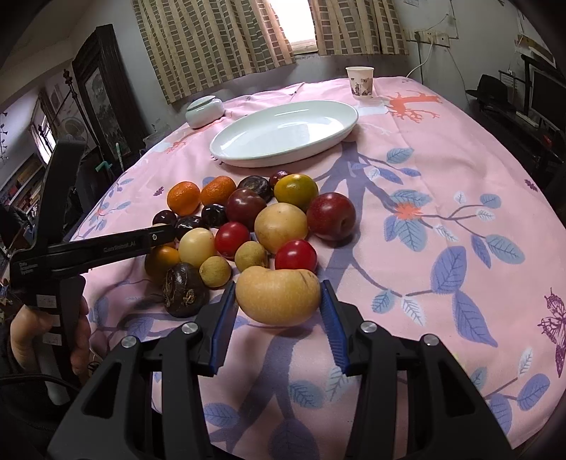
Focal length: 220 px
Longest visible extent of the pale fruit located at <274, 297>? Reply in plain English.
0.043 m, roughly.
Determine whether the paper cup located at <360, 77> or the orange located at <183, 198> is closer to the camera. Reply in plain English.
The closer one is the orange.
